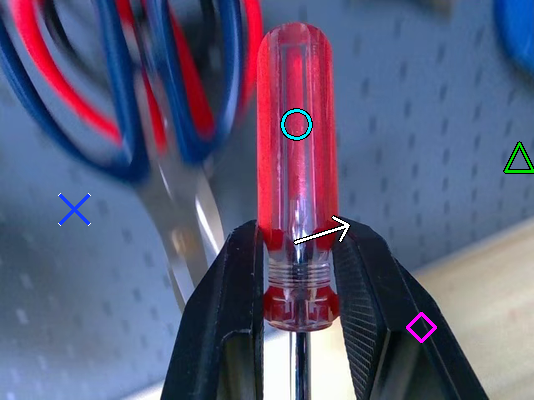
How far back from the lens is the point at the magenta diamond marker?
2.4 inches
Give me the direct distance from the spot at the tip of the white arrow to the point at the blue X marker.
5.6 inches
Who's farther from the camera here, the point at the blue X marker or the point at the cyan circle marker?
the point at the blue X marker
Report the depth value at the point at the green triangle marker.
9.6 inches
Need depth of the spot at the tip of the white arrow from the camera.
3.7 inches
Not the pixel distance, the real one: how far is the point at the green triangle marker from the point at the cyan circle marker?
9.3 inches
